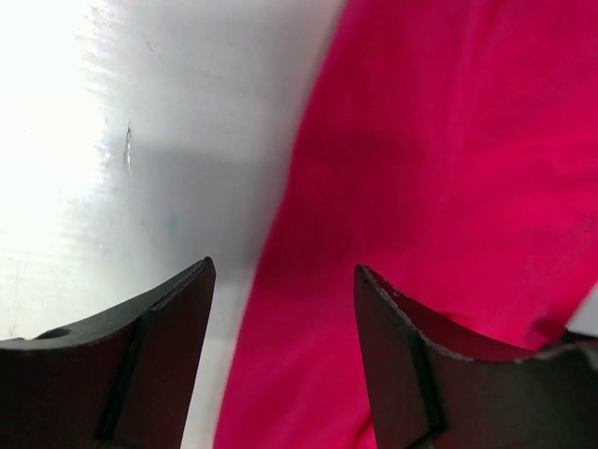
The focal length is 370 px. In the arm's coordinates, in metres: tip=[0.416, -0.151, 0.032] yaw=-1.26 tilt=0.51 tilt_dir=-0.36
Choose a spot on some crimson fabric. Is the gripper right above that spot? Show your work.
Crimson fabric: pixel (445, 164)
Going straight down, the gripper lands at: (271, 248)
Offset right in the image ≈ 0.080 m
Offset up in the image ≈ 0.034 m
Image right, in the arm's axes = (cos(yaw), sin(yaw)) = (cos(-1.26), sin(-1.26)) = (0.306, -0.952)
Image up, in the arm's axes = (-sin(yaw), cos(yaw)) = (0.952, 0.306)
Move = offset right × image right + offset up × image up = 0.080 × (0.306, -0.952) + 0.034 × (0.952, 0.306) = (0.057, -0.066) m
Goal = tip + move = (0.416, -0.151) + (0.057, -0.066) = (0.473, -0.217) m
Length of the move = √(0.057² + (-0.066)²) = 0.087 m
Lined up (within 0.02 m)? 0.087 ≥ 0.02, so no
